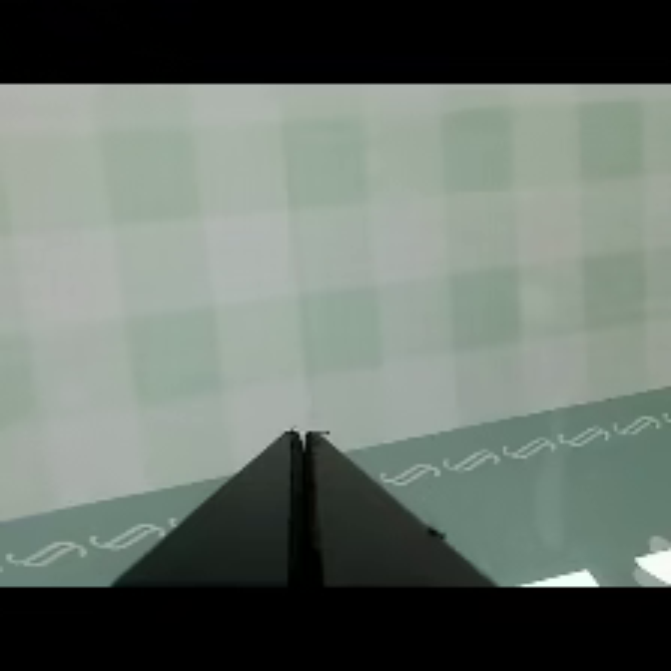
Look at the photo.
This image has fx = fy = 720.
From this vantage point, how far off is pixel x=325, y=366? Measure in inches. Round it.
~13 inches.

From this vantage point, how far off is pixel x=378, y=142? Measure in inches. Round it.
~13 inches.

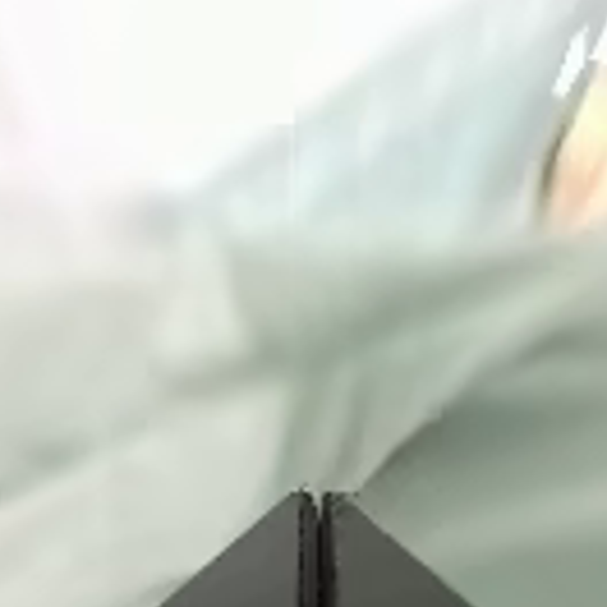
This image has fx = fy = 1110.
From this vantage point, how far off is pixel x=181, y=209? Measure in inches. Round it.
~11 inches.

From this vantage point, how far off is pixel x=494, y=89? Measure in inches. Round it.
~15 inches.

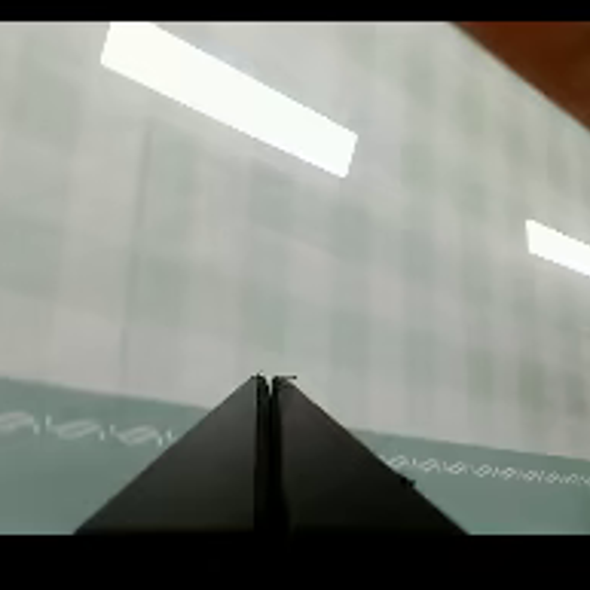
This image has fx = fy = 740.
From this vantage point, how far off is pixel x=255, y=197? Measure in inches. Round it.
~19 inches.

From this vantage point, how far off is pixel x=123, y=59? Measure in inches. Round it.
~17 inches.

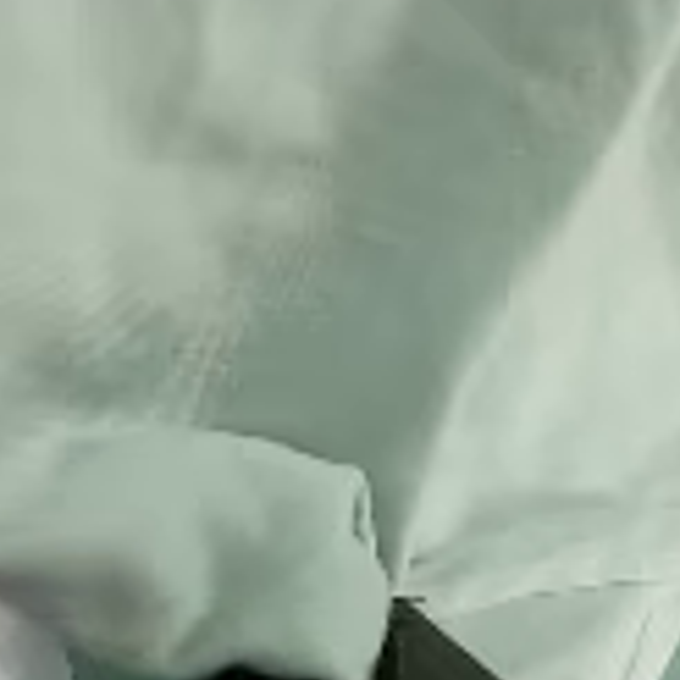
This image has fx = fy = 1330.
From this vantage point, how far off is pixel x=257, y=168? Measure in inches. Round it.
~6 inches.

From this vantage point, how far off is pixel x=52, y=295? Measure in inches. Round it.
~6 inches.

